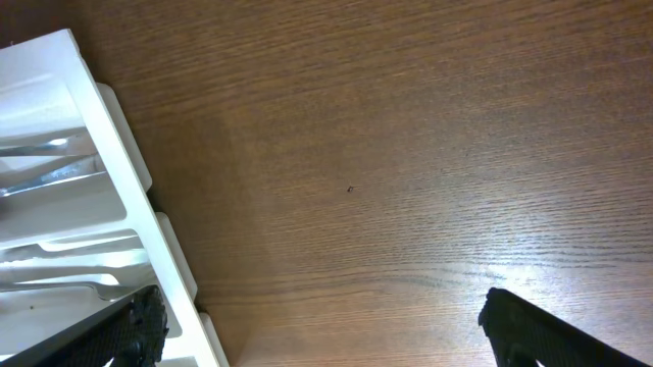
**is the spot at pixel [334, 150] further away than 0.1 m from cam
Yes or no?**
yes

